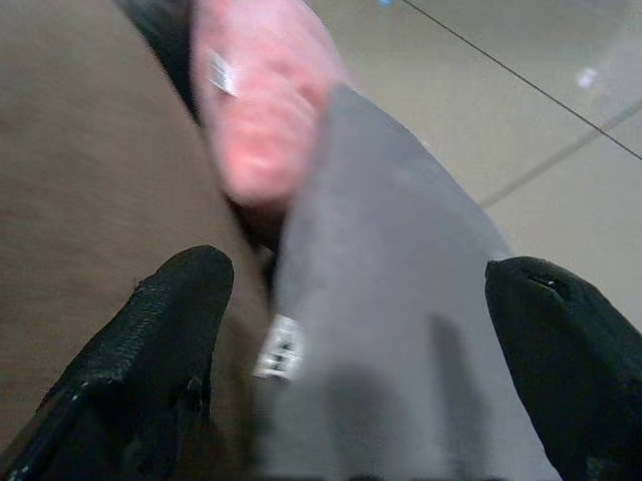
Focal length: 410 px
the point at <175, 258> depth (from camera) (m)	0.09
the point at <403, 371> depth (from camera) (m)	0.16
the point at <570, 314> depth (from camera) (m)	0.07
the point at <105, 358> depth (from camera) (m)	0.06
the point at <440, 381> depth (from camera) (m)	0.16
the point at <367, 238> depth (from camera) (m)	0.20
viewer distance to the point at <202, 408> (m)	0.08
